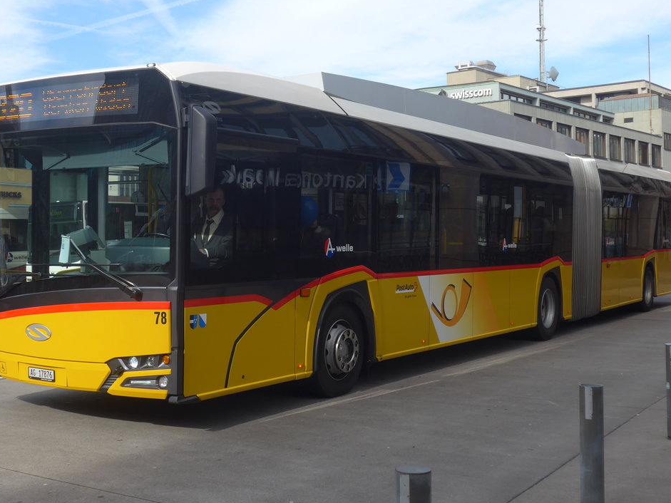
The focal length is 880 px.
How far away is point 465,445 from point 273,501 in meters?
2.18

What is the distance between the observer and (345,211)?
361 inches

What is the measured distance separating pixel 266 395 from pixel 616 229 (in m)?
10.4

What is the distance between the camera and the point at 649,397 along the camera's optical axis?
9.49 meters

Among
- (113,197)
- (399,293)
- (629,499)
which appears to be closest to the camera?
(629,499)

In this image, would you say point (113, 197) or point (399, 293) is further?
point (399, 293)

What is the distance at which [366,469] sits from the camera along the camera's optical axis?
255 inches

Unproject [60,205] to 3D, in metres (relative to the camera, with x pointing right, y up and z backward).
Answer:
(-2.35, 0.39, -7.44)

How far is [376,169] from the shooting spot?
32.1 feet

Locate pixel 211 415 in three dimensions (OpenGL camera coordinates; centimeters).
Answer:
(-118, -156, -834)

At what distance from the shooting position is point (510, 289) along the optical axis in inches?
521

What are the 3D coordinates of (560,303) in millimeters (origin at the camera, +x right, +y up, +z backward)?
(3826, -875, -15132)

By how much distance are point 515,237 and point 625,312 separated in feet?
25.6

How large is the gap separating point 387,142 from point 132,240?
380 cm

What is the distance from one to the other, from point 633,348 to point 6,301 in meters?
9.47

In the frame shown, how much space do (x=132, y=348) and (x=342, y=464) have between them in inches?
77.2

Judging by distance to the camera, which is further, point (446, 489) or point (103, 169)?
point (103, 169)

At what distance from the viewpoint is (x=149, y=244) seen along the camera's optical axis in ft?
23.4

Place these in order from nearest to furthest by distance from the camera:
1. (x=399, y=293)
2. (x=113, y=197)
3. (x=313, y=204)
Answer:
(x=113, y=197) → (x=313, y=204) → (x=399, y=293)

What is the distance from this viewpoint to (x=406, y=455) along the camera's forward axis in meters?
6.89

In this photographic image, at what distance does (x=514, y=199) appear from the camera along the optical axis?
43.6 feet

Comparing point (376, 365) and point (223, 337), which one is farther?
point (376, 365)

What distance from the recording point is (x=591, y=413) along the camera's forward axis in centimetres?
544
